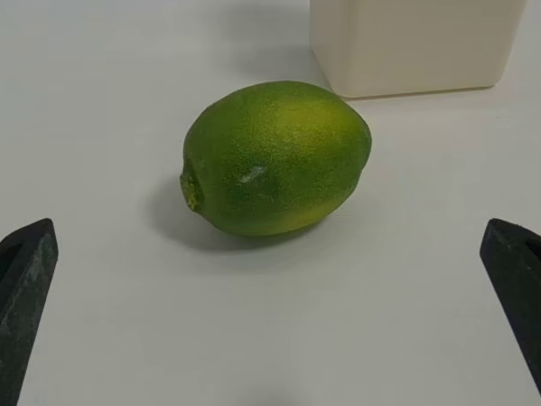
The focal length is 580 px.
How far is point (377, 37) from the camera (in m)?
0.339
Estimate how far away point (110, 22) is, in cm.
48.7
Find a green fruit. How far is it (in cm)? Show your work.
Pixel: (276, 158)
Edge pixels: (182, 159), (368, 159)
Apparent size = 368 - 182 = 186 px
Actual size ≈ 8.4 cm
Distance = focal length · actual size / apparent size = 580 · 8.4 / 186 = 26.2 cm
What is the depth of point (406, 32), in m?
0.339
